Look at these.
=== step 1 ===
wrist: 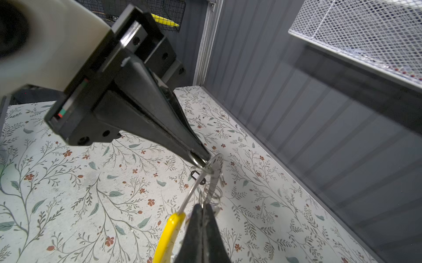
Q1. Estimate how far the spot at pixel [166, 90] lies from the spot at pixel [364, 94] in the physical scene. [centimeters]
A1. 48.8 cm

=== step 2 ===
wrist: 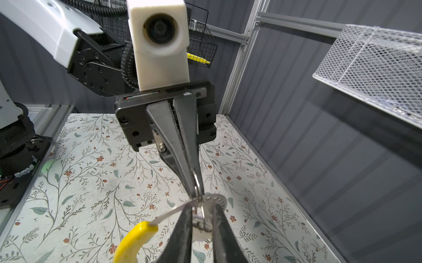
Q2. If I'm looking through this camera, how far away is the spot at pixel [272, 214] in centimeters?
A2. 44.6 cm

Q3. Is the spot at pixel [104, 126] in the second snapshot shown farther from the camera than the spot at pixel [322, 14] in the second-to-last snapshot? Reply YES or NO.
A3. YES

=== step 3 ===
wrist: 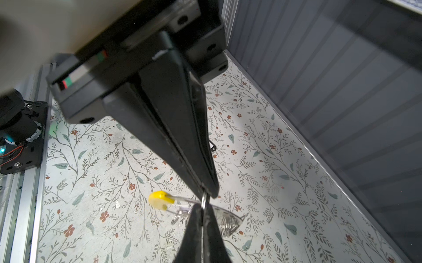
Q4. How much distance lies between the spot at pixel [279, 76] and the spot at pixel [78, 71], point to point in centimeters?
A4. 62.0 cm

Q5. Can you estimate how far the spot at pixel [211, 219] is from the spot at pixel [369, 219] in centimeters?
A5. 56.3 cm

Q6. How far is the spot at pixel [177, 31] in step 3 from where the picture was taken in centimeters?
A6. 7.8 cm

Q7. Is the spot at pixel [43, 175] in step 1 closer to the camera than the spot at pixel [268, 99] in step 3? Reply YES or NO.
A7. YES

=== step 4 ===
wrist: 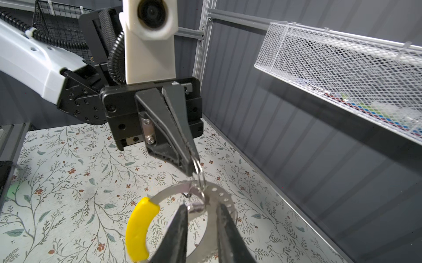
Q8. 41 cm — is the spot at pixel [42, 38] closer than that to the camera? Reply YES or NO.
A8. YES

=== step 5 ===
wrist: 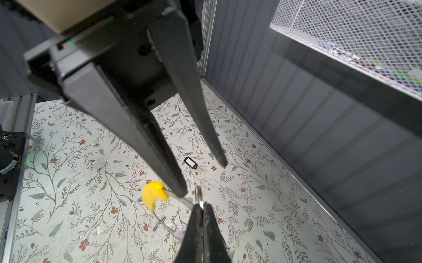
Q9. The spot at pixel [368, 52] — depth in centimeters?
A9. 26.0 cm

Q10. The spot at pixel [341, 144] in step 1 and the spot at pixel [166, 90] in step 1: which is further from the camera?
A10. The spot at pixel [341, 144] in step 1

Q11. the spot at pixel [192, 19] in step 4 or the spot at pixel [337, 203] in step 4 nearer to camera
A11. The spot at pixel [337, 203] in step 4

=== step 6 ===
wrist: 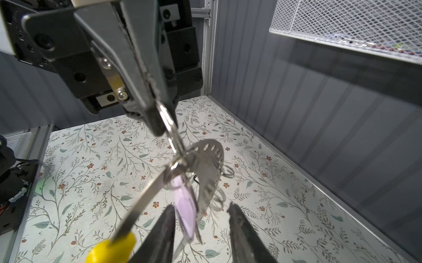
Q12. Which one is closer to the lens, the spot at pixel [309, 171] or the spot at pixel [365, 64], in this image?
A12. The spot at pixel [365, 64]

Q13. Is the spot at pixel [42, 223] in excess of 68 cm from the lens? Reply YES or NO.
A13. NO

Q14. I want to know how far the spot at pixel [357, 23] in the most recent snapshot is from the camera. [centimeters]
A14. 25.2 cm

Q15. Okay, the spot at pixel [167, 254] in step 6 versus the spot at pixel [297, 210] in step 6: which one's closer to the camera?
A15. The spot at pixel [167, 254] in step 6

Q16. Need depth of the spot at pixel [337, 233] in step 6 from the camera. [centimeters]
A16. 35.5 cm

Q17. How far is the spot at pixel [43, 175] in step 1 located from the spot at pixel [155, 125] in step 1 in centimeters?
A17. 42.4 cm

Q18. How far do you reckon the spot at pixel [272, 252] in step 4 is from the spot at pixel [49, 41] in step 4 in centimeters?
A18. 59.9 cm

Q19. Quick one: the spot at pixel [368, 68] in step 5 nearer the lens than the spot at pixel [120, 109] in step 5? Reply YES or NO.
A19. NO

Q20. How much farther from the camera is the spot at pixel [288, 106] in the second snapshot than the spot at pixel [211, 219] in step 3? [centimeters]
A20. 47.7 cm

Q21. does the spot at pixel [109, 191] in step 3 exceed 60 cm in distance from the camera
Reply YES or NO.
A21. NO

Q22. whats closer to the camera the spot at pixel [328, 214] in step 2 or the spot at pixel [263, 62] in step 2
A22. The spot at pixel [328, 214] in step 2

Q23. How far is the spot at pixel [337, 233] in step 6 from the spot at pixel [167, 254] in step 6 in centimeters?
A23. 47.5 cm

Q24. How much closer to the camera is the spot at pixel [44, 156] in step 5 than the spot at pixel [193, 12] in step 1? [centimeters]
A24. 21.8 cm

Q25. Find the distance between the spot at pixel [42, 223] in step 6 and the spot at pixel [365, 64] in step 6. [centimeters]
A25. 80.7 cm

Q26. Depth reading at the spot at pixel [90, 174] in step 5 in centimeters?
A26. 40.9 cm

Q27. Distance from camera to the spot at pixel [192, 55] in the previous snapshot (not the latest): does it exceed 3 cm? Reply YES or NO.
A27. YES

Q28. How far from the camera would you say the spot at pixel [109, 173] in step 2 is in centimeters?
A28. 42.5 cm

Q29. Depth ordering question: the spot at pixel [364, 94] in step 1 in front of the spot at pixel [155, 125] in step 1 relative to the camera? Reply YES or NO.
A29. NO

